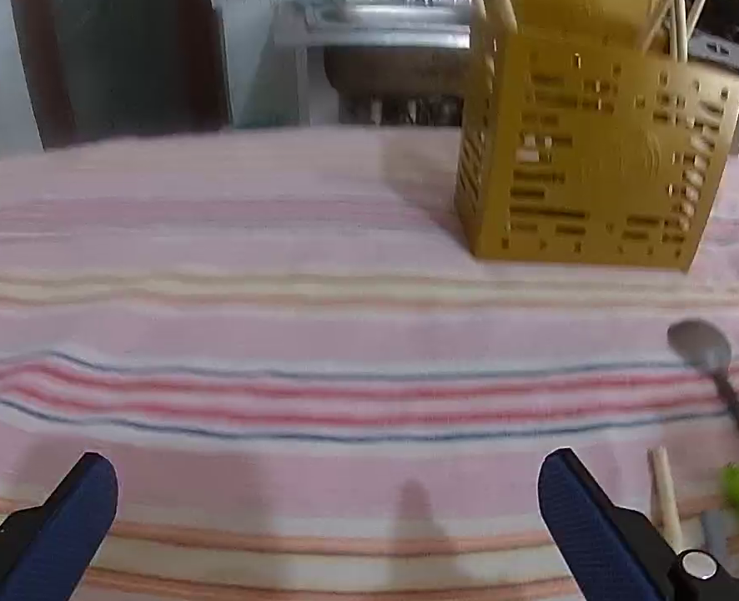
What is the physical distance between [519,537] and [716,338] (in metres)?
0.160

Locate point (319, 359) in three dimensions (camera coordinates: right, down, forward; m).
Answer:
(-0.021, 0.025, 0.215)

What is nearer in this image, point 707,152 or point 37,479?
point 37,479

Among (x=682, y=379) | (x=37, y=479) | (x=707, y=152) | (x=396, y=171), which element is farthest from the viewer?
(x=396, y=171)

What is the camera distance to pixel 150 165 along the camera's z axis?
353mm

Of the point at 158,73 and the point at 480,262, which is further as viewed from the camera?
the point at 158,73

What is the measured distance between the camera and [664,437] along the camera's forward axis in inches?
7.31

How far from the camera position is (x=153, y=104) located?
55.98 inches

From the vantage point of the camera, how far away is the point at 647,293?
263mm

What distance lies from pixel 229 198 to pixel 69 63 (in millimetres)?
1433

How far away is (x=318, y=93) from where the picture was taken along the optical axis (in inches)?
40.27

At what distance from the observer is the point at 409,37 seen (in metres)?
0.859

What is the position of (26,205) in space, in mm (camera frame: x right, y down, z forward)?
(-246, -71, 308)

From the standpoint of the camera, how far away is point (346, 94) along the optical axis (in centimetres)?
104.0

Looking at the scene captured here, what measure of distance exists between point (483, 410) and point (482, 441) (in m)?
0.015

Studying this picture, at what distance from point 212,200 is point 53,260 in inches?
4.21

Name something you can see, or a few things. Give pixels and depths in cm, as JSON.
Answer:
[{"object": "loose chopstick", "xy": [671, 517], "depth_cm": 15.6}, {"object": "mustard-yellow perforated utensil holder", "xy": [596, 162], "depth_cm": 24.6}, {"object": "pink striped cloth", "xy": [242, 366], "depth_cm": 20.9}]

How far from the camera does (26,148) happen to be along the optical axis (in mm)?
1396
